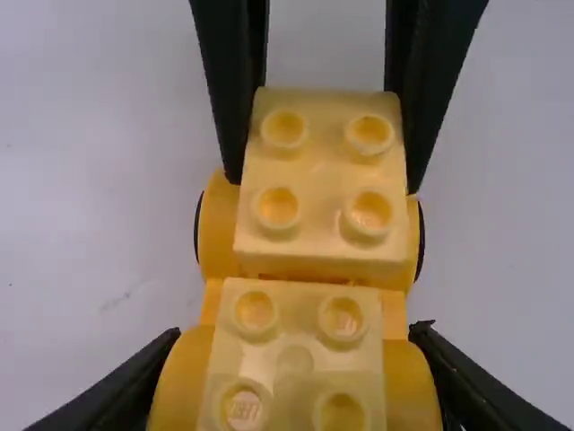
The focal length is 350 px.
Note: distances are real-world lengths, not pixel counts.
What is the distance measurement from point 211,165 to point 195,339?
0.260 feet

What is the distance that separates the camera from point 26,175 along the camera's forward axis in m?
0.136

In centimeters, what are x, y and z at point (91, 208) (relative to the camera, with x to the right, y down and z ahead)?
(-7.4, -0.4, 12.7)

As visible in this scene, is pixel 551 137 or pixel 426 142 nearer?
pixel 426 142

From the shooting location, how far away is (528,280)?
0.111 meters

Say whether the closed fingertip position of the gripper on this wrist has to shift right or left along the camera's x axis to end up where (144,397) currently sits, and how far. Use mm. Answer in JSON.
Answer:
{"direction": "left", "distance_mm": 30}

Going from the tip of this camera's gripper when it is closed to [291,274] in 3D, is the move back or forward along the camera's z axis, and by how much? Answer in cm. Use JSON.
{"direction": "back", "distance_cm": 2.5}

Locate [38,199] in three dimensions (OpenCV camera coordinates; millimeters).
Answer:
(-96, -7, 130)

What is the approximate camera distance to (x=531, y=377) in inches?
3.82

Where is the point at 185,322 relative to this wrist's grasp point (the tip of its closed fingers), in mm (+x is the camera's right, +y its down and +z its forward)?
(-34, -3, 11)

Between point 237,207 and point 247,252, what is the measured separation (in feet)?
0.072

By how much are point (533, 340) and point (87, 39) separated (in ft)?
0.764

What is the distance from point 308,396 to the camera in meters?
0.059

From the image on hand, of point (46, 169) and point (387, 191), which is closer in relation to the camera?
point (387, 191)

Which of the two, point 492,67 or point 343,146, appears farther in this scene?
point 492,67

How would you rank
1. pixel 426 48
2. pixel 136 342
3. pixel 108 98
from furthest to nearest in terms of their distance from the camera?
1. pixel 108 98
2. pixel 136 342
3. pixel 426 48

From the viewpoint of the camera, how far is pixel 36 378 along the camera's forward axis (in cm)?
9.9

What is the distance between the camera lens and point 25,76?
0.166 meters

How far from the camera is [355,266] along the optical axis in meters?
0.067

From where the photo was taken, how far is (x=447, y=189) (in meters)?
0.129

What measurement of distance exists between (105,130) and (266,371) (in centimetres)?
13.1

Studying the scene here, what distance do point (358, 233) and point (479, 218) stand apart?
0.078 m

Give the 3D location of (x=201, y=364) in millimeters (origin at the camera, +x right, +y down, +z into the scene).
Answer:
(-18, 28, 67)

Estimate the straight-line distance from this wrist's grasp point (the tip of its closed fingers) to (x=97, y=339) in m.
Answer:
0.060

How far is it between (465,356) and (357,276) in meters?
0.029

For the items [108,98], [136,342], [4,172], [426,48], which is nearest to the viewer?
[426,48]

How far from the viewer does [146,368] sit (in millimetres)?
70
